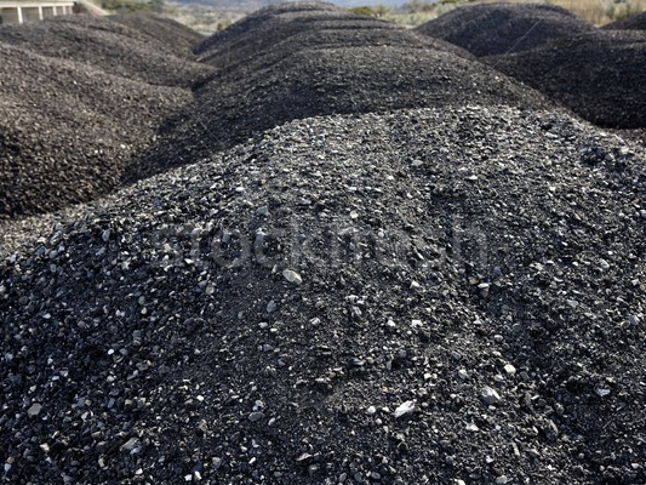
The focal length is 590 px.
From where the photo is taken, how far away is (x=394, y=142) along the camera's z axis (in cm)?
483

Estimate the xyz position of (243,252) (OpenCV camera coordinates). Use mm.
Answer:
(-475, 61, 3491)

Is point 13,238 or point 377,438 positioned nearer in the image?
point 377,438

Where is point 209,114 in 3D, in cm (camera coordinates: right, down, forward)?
(-143, -161, 739)

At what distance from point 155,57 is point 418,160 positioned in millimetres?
8674

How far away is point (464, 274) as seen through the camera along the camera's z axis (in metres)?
3.53

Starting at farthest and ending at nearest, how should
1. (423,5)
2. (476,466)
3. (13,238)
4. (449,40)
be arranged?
(423,5) → (449,40) → (13,238) → (476,466)

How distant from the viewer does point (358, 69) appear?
745 cm

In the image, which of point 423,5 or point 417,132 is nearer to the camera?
point 417,132

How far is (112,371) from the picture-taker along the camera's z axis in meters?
3.10

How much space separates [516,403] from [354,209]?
1546 mm

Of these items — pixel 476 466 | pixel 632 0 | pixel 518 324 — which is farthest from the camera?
pixel 632 0

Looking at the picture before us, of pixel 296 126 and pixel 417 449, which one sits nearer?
pixel 417 449

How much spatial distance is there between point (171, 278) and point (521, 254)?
2139 millimetres

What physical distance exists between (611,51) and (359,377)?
27.7ft

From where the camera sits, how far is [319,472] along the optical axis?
2.54 meters

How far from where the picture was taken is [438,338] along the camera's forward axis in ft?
10.2

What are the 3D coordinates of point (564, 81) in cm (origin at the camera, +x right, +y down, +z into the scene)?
(358, -239, 878)

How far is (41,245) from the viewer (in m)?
3.98

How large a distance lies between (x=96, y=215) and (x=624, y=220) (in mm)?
3658

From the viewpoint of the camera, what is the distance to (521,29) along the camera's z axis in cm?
1304

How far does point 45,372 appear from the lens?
10.5ft

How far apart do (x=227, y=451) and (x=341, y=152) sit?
2.56 meters
